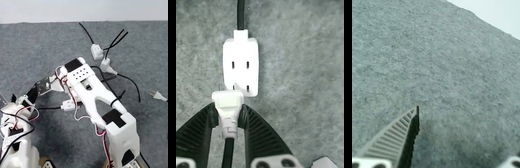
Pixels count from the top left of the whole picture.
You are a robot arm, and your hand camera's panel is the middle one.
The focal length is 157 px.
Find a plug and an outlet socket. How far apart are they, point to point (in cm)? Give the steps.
Plug: at (227, 99), depth ≈ 12.3 cm
Outlet socket: at (241, 66), depth ≈ 13.1 cm
Offset in the image plane ≈ 2.9 cm
Depth offset = 13.1 - 12.3 = 0.8 cm
Total distance = sqrt(offset in the image plane^2 + depth offset^2) = sqrt(2.9^2 + 0.8^2) = 3.0 cm
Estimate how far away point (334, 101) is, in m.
0.161
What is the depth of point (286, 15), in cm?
12.6
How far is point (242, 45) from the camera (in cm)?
12.5
